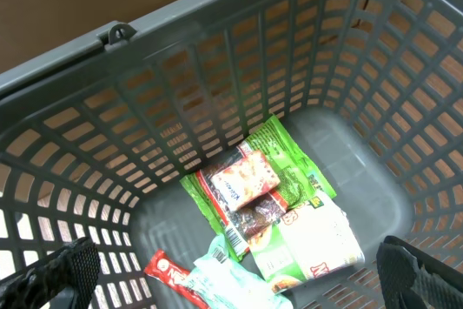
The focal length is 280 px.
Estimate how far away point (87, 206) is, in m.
0.313
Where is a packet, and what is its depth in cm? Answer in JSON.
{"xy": [241, 223], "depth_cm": 36.6}
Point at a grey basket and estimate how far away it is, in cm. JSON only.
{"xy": [114, 114], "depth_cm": 26.2}
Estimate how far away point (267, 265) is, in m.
0.305
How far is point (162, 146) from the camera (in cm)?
34.0
